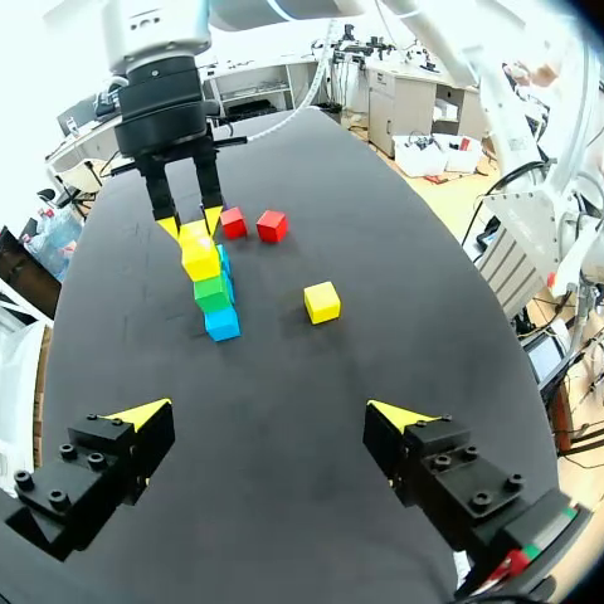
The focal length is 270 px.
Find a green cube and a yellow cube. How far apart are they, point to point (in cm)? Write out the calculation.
Green cube: at (212, 295), depth ≈ 26.2 cm
Yellow cube: at (324, 305), depth ≈ 26.9 cm
Difference in the image plane ≈ 11.4 cm
Depth difference = 26.9 - 26.2 = 0.7 cm
Straight-line distance = sqrt(difference in the image plane^2 + depth difference^2) = sqrt(11.4^2 + 0.7^2) = 11.4 cm
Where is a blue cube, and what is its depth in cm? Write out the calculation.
Location: (223, 321)
Edges: (207, 328), (237, 321)
Apparent size = sqrt((237 - 207)^2 + (328 - 321)^2) = 31 px
Actual size ≈ 3.3 cm
Distance from the camera = focal length * actual size / apparent size = 270 * 3.3 / 31 = 28.7 cm
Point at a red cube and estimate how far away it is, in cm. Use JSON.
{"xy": [273, 225], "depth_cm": 34.0}
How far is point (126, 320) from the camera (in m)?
0.339
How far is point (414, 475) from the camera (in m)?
0.064
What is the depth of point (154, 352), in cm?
30.6
